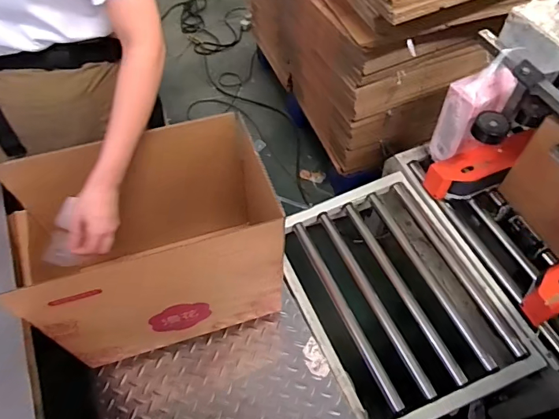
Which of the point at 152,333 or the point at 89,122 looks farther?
the point at 152,333

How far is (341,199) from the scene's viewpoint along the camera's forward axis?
47.00 inches

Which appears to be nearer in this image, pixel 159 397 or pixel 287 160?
pixel 159 397

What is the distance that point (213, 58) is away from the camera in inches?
88.98

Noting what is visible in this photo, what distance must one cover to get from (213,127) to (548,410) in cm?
98.6

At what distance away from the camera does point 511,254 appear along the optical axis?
3.703 feet

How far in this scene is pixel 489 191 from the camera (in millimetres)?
1149

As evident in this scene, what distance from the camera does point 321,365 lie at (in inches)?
36.75

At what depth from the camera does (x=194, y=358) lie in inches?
36.77

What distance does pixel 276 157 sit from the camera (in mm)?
1879

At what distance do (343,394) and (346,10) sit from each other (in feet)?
3.184

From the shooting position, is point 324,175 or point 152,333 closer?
point 152,333

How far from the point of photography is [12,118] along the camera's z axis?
724 millimetres

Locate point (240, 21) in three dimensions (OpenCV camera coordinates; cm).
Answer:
(-21.8, -104.9, 246.9)

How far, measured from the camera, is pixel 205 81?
2.175 metres

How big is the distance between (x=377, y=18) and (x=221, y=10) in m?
1.731

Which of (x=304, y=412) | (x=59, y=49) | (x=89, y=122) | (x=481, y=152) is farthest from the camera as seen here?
(x=481, y=152)

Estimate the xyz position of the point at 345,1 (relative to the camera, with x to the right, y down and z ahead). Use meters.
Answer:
(0.177, -0.560, 1.197)

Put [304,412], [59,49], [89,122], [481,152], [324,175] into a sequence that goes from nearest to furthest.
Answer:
1. [59,49]
2. [89,122]
3. [304,412]
4. [481,152]
5. [324,175]

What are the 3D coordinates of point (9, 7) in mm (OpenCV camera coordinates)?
(-375, -279, 614)

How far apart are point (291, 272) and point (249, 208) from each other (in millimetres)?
202

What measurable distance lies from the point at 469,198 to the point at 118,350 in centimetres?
92.9

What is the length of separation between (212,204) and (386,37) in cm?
61.3
